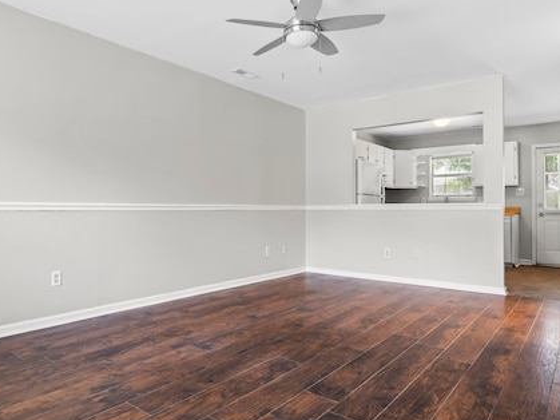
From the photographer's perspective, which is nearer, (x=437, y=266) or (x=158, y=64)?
(x=158, y=64)

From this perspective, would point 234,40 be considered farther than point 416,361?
Yes

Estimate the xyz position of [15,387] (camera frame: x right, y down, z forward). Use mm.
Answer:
(-1326, 887, 1926)

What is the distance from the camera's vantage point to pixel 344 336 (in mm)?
2925

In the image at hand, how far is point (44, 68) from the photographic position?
292 cm

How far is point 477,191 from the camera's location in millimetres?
7455

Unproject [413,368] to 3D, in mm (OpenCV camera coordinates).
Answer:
(732, 881, 2384)

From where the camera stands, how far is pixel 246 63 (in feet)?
13.2

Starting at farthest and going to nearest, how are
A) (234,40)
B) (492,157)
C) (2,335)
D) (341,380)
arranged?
(492,157), (234,40), (2,335), (341,380)

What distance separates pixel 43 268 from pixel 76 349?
2.61ft

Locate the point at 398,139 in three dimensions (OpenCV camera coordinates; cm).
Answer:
(228, -137, 824)

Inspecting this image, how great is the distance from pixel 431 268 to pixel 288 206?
1.88 meters

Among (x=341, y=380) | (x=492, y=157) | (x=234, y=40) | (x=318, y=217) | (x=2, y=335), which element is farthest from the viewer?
(x=318, y=217)

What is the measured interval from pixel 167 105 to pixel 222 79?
86cm

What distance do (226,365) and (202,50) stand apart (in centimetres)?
274

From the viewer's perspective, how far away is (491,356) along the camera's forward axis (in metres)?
2.64

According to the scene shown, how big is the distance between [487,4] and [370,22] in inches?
37.5

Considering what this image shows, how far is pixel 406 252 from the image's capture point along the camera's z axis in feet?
16.9

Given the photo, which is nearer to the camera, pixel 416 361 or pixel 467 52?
pixel 416 361

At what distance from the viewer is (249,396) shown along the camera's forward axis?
6.37 feet

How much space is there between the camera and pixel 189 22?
311cm

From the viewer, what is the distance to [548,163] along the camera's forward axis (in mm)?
7199

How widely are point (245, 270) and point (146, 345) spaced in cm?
231
